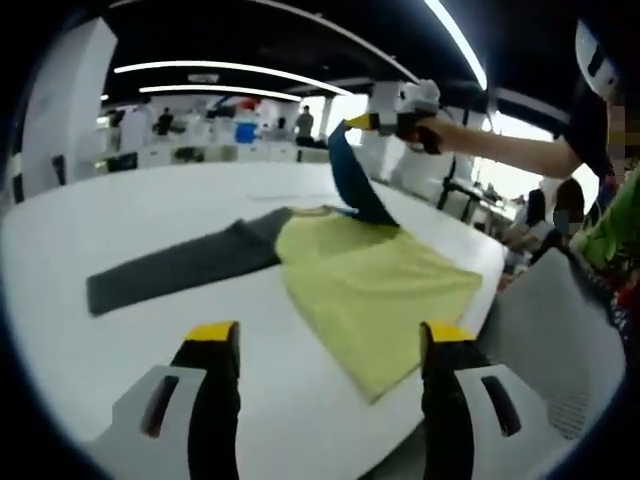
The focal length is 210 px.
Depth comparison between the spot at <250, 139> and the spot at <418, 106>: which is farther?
The spot at <250, 139>.
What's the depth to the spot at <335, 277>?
31.1 cm.
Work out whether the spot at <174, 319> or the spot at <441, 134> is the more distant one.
The spot at <441, 134>.
